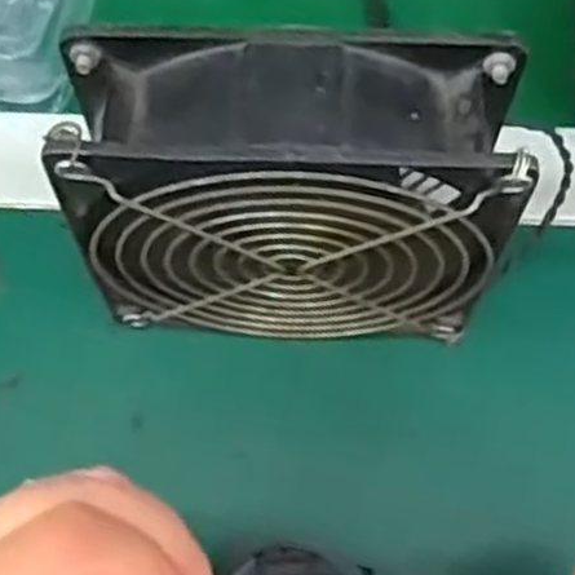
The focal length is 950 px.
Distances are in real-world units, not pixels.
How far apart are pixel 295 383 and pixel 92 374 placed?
0.074 metres

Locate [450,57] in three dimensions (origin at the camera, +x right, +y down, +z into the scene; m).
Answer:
(0.042, -0.060, 0.244)

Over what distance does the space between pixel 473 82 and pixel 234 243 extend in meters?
0.077

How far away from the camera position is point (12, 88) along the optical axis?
36.2cm

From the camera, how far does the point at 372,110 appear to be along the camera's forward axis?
0.232 m

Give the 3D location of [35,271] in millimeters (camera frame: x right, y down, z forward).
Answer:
(-92, -6, 348)

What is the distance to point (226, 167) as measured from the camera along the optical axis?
8.79 inches

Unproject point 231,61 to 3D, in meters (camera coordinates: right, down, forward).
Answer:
(-0.014, -0.057, 0.236)

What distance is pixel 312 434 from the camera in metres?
0.347

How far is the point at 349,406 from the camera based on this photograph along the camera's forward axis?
1.168 ft

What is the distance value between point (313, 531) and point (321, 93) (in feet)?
0.561

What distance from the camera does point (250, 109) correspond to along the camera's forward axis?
22.8 centimetres

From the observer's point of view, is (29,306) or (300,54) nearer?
(300,54)

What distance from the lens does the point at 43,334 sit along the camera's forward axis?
335 mm

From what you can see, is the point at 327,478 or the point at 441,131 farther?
the point at 327,478

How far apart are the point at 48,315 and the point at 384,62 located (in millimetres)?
164

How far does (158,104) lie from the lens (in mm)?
243

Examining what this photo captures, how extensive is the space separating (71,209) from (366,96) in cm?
8.3

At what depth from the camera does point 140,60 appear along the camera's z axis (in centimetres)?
24.7

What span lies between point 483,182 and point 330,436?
14.7 centimetres
